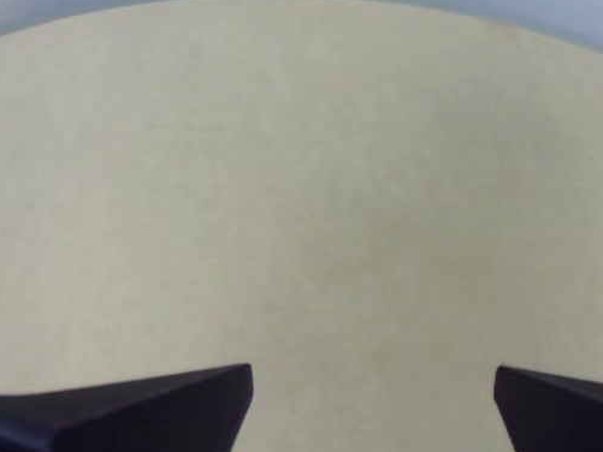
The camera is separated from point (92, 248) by 25.7 cm.
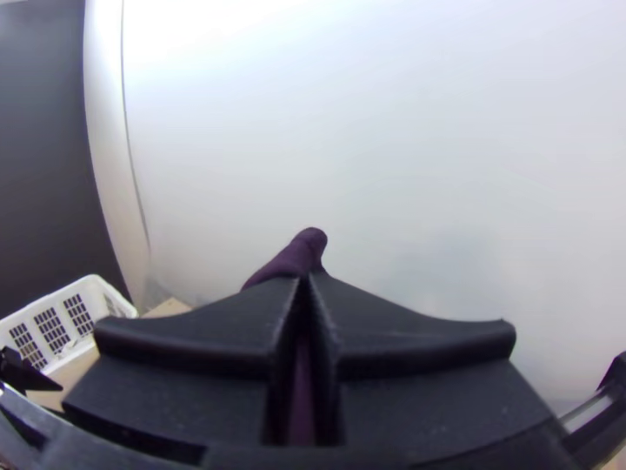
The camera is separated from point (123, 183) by 105.3 cm.
